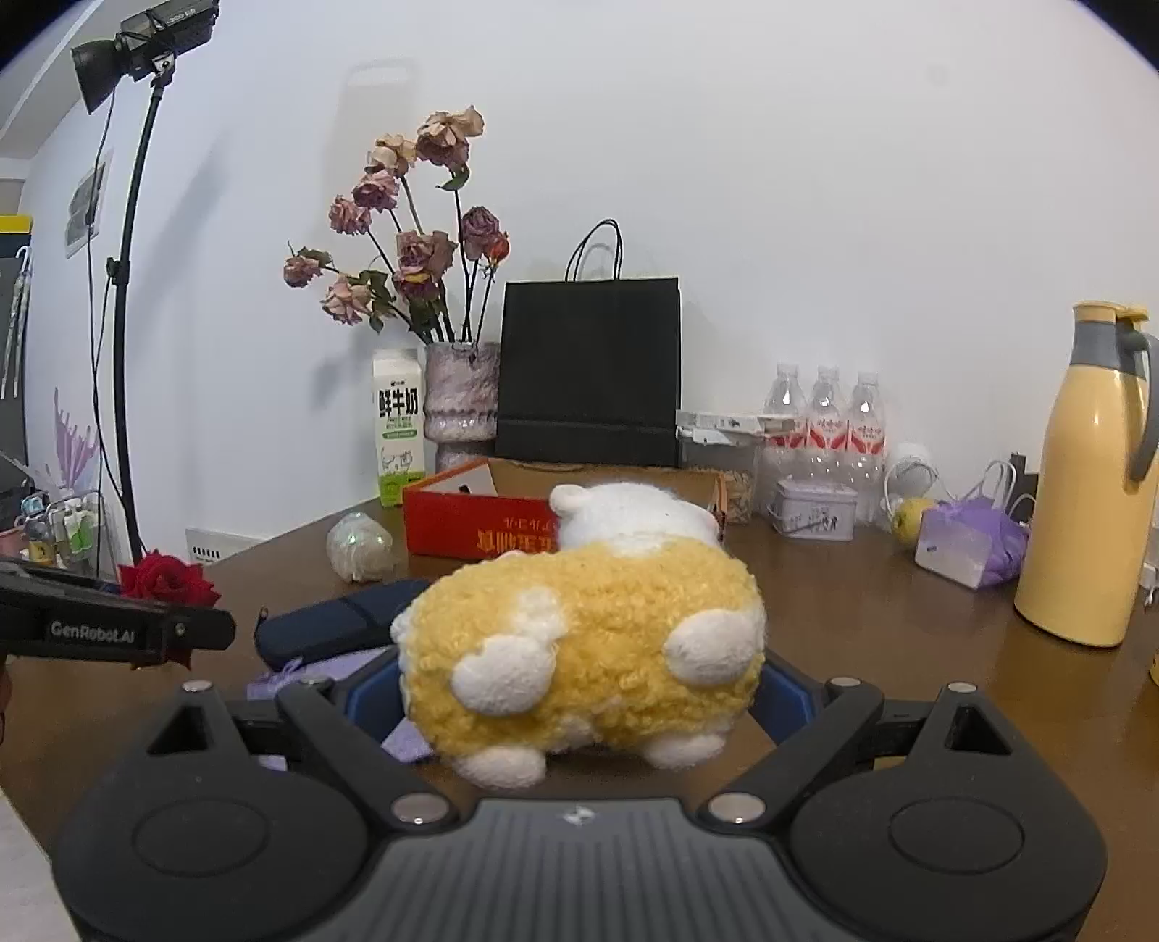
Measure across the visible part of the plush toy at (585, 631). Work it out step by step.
Physical size ≈ 8.0 cm
Opposite edges: (398, 654), (766, 609)
Size in the image = √((766 − 398)² + (654 − 609)²) = 371 px
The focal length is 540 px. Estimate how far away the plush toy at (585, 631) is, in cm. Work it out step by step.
Depth = focal length × physical size / size in the image = 540 × 8.0 / 371 = 11.6 cm
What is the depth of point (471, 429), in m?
0.76
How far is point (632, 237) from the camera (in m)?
0.75
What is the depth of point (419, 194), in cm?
80.7
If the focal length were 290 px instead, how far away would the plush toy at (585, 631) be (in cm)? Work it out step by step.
Depth = focal length × physical size / size in the image = 290 × 8.0 / 371 = 6.3 cm
